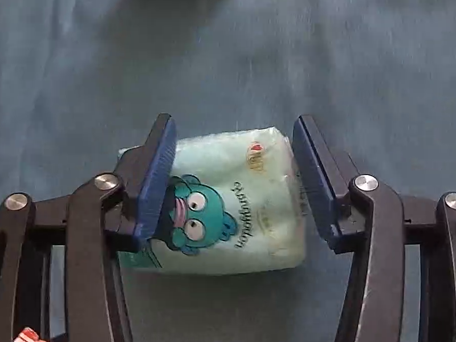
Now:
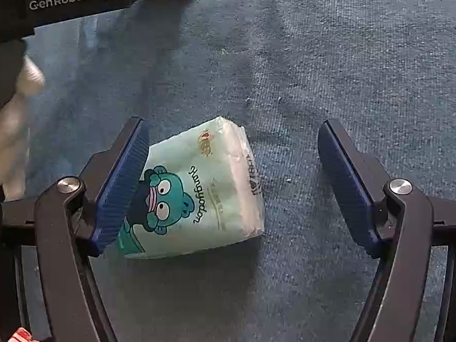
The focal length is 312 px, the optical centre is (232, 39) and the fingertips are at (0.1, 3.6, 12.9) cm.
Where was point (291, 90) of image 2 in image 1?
[337, 131]
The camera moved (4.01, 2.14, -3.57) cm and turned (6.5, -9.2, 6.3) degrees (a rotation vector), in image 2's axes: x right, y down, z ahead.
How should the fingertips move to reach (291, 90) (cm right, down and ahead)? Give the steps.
In image 1: (337, 131)
Lens distortion: noticeable, but triangulation still works here
With the camera's turn undone = (337, 131) rotated by (-6.5, 9.2, -6.3) degrees = (415, 163)
Shift in x = 415 - 291 = 124 px
Pixels from centre = 415 - 232 = 183 px
Depth = (focal length * move right - pixels from centre * move ahead) / shift = (312 * 4.01 - 183 * (-3.57)) / 124 = (1251.12 - (-653.31)) / 124 = 1904.43 / 124 = 15.4 cm
Right of the camera = (x - centre x) * depth / focal length = (291 - 232) * 15.4 / 312 = 2.9 cm
Down from the camera = (y - centre y) * depth / focal length = (90 - 39) * 15.4 / 312 = 2.5 cm
Offset = (right, down, depth) - fingertips = (2.9, 2.5, 15.4) - (0.1, 3.6, 12.9) = (2.8, -1.1, 2.5) cm
Would closing now pinch that exact spot? no
